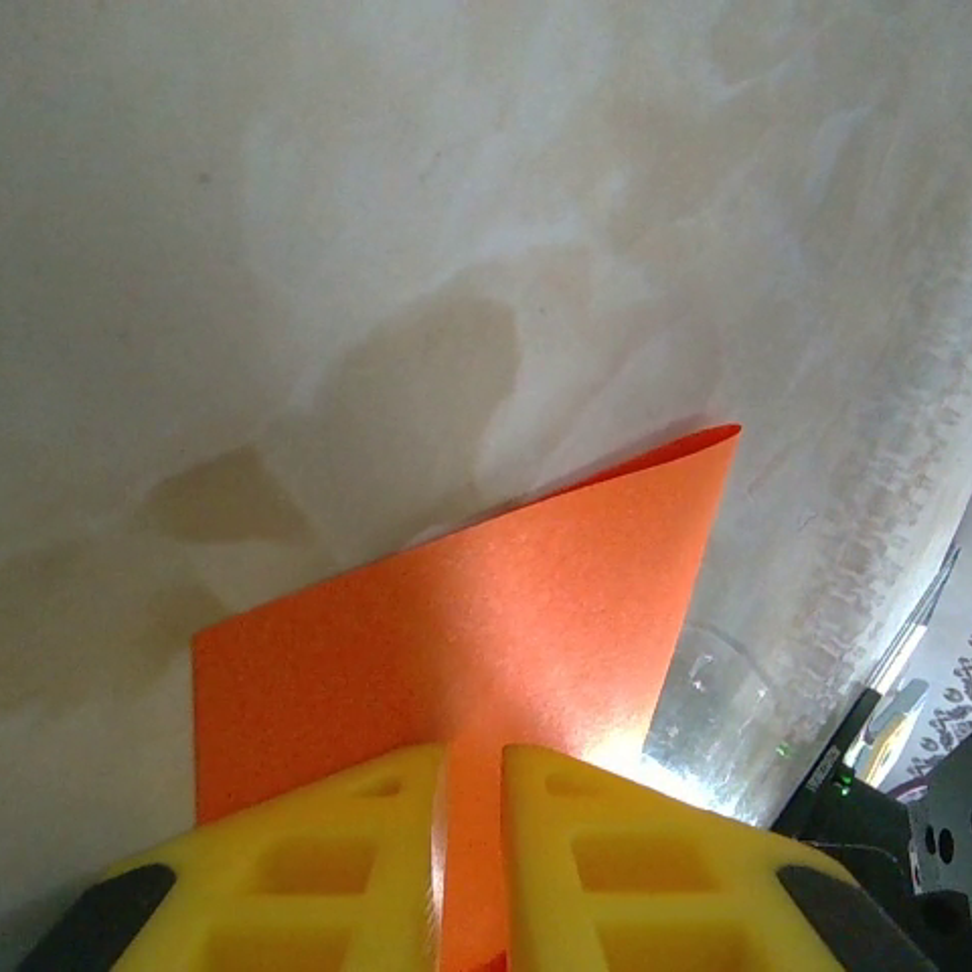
Compute the distance along the gripper's forward axis from the finger tips to the orange sheet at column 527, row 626. 1.5 cm
on the wrist cam picture how far up or down is the orange sheet from where the fingers aim 1.2 cm up
